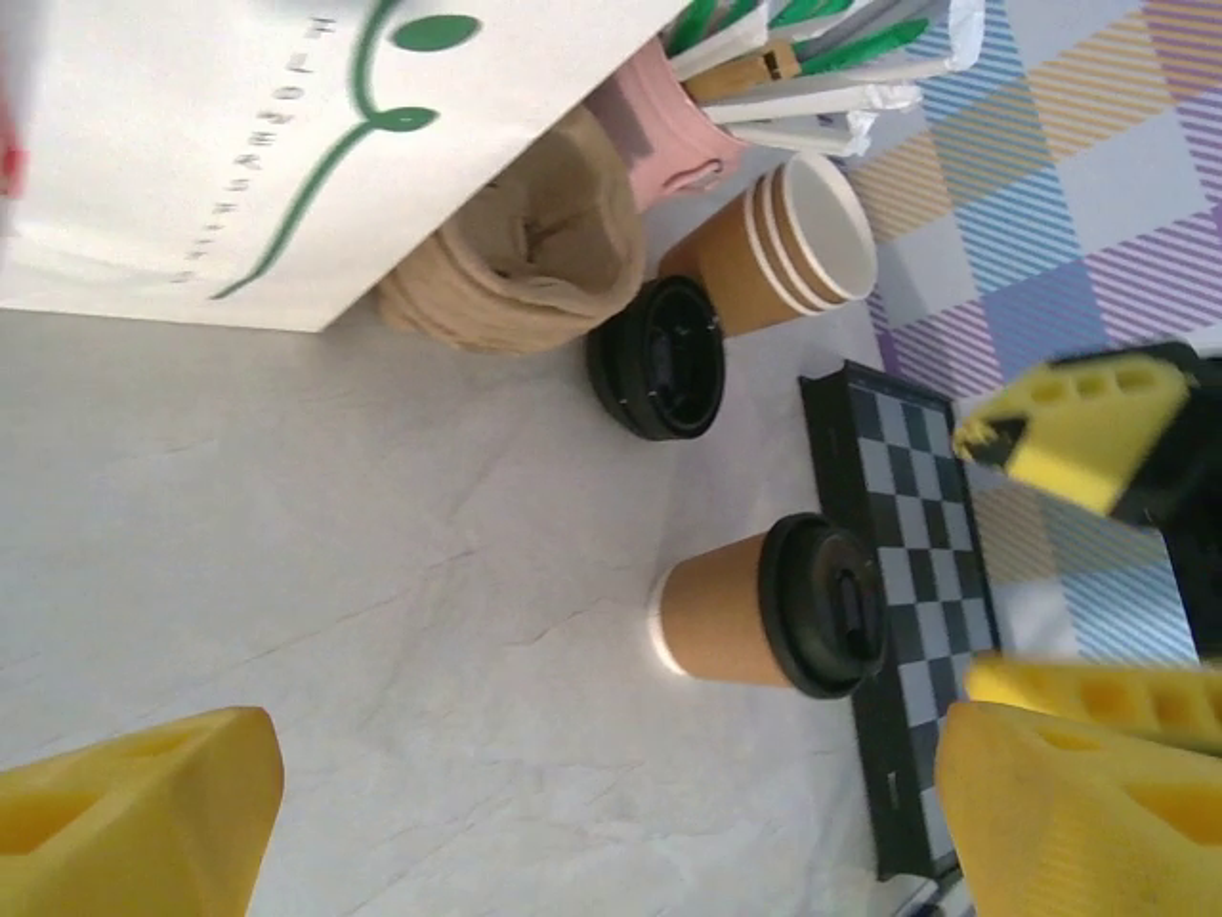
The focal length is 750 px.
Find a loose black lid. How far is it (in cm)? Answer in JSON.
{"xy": [655, 358], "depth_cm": 42.0}
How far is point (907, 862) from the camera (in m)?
0.48
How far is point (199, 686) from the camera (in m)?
0.26
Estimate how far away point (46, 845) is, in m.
0.06
